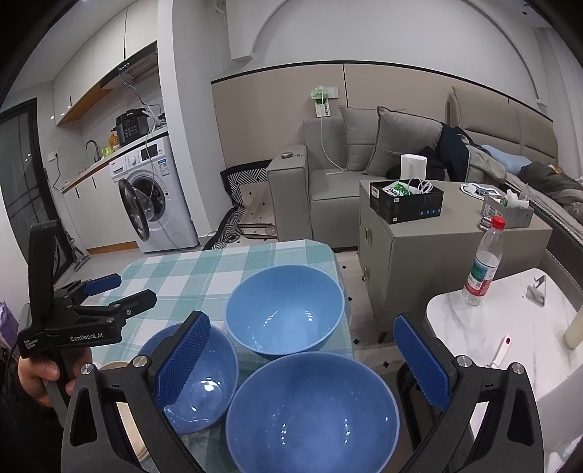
the surface at x=229, y=141 distance from viewpoint (m): 1.62
the surface at x=262, y=185 camera distance (m): 1.82
depth reading for the surface at x=147, y=219 (m): 1.29
more remote of the surface at x=317, y=107 and the surface at x=196, y=281: surface at x=317, y=107
3D distance between the surface at x=262, y=185 and the surface at x=229, y=141 (m): 0.48
viewer distance to the surface at x=153, y=297 (m): 0.18
